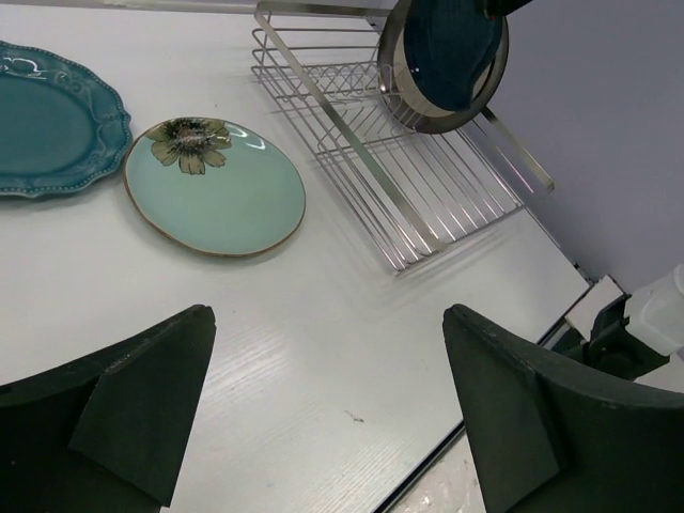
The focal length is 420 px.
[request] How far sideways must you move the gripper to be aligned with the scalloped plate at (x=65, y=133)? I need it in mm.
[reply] left: 284
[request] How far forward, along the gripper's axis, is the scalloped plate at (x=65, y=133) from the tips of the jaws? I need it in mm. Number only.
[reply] 295
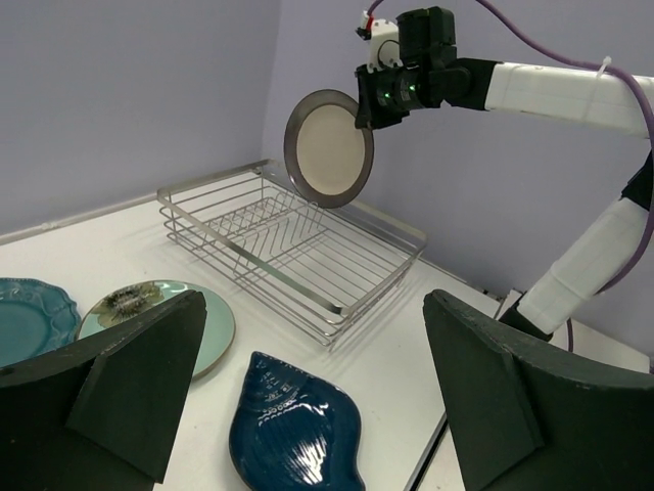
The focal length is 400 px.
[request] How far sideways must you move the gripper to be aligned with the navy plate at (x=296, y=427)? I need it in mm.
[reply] left: 32
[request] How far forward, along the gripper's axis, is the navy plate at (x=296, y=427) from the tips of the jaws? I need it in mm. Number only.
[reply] 50
